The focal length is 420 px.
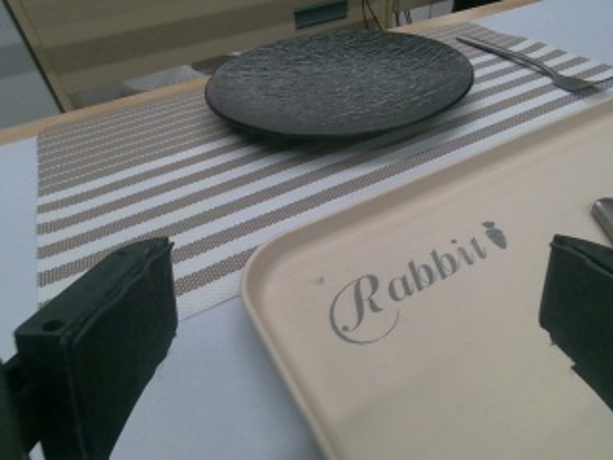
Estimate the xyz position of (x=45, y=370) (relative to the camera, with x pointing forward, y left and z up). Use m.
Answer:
(0.059, 0.037, -0.020)

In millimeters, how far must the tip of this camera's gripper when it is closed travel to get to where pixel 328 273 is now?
83

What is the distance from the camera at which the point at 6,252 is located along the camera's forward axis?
0.764 feet

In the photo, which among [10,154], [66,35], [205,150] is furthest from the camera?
[66,35]

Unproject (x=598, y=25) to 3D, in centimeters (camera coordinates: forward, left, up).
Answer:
(42.2, -30.3, 21.2)

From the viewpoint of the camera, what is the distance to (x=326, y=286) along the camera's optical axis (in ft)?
0.618

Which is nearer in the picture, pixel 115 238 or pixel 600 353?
pixel 600 353

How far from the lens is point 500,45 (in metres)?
0.406

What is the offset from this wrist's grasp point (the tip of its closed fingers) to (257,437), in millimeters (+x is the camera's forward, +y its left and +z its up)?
(30, 28, -64)

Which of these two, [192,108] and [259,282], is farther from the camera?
[192,108]

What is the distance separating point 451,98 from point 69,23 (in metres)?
1.237

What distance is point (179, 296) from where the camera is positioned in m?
0.196

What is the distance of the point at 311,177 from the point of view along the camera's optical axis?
0.259 meters

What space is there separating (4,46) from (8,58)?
2.8 centimetres

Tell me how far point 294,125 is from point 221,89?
8.7 cm

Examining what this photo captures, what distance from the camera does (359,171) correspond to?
259 millimetres

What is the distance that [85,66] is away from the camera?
1.223 m

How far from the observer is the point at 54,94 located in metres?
1.210

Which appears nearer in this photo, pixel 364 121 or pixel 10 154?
pixel 364 121

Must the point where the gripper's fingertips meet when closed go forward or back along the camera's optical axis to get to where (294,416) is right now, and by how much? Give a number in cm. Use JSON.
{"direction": "forward", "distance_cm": 3.4}

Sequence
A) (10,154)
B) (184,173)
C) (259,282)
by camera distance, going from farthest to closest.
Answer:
(10,154), (184,173), (259,282)

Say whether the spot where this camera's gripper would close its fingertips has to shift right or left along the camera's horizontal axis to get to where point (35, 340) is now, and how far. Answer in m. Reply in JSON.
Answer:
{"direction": "left", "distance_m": 0.050}

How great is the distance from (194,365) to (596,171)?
0.238 metres

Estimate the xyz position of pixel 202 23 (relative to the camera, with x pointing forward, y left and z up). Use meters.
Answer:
(1.312, 0.329, 0.651)

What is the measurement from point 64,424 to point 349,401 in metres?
0.105

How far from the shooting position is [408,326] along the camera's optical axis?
0.169 m

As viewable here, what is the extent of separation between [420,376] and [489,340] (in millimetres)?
33
